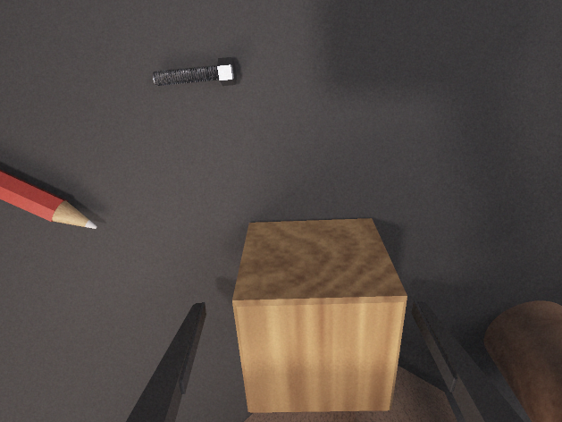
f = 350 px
Input: Quick one: depth of the bolt @ 199,74? (in millimeters) Just the number.
Output: 95
Input: In this image, which is closer: the cube @ 318,316 or the point at 402,183?
Output: cube @ 318,316
Input: For this image, determine the depth of the point at 160,383. (in millimeters) Just the number.
Output: 87
Input: From this vantage point, how far off is the point at 256,392? (in millimeters) Just the number.
Output: 97
